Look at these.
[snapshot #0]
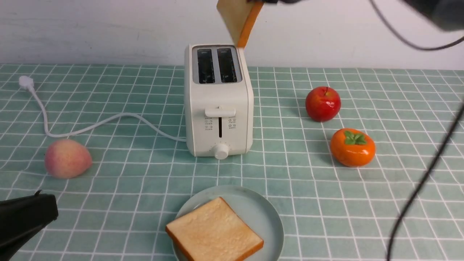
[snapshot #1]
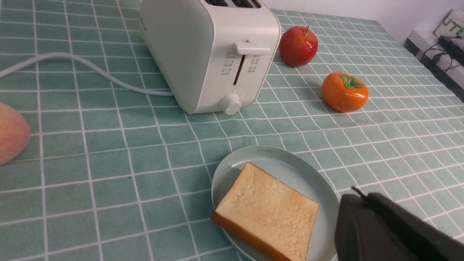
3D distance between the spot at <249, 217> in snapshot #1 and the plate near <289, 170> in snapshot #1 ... 149 millimetres
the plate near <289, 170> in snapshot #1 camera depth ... 492 millimetres
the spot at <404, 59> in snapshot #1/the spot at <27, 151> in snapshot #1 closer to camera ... The spot at <27, 151> in snapshot #1
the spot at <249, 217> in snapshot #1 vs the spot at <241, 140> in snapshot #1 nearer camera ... The spot at <249, 217> in snapshot #1
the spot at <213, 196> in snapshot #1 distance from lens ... 405 millimetres
